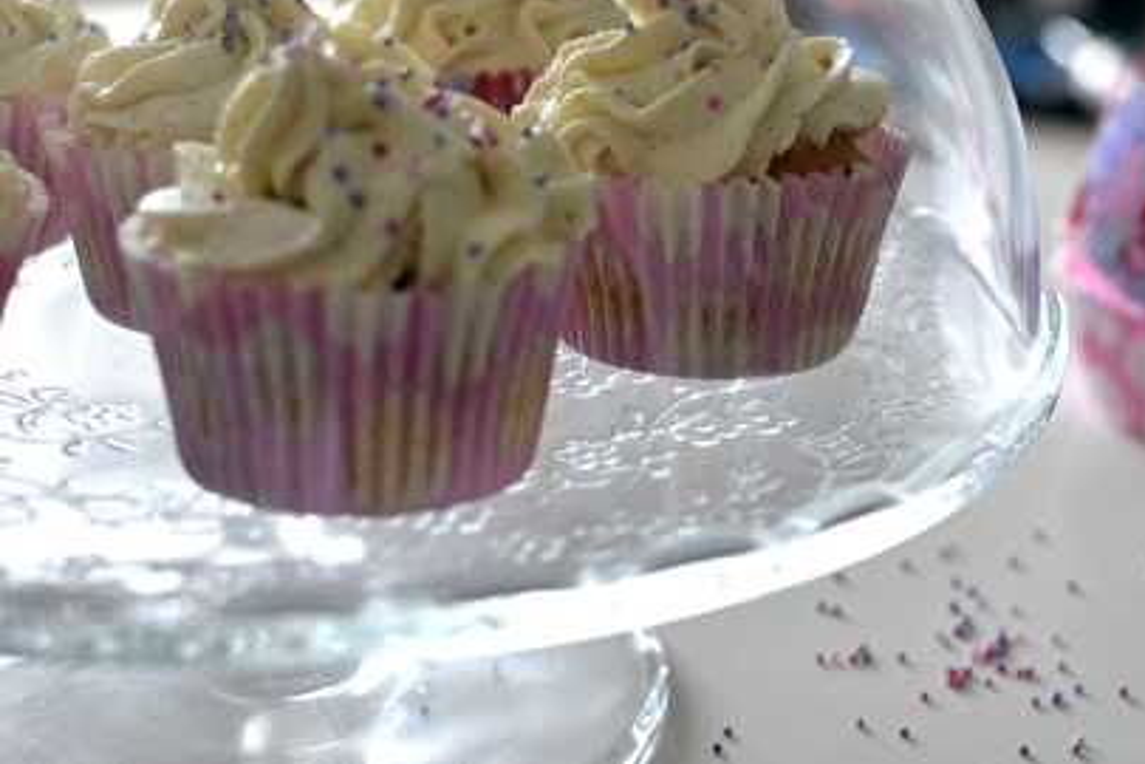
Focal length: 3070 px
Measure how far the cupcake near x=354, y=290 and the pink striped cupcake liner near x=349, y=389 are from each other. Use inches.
0.7

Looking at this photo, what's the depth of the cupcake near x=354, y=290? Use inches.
17.8

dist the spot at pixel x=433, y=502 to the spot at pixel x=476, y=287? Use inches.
1.4

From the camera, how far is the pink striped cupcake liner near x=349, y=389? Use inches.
18.2

